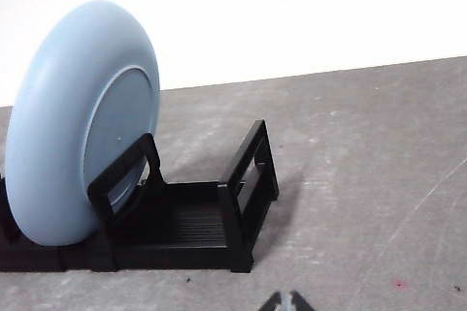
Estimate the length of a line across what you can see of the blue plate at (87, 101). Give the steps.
Physical size ≈ 17.3 cm
Edges: (17, 222), (137, 22)
Size in the image = √((137 - 17)² + (222 - 22)²) = 233 px
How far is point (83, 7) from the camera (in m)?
0.291
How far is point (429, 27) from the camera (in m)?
0.692
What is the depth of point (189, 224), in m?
0.401
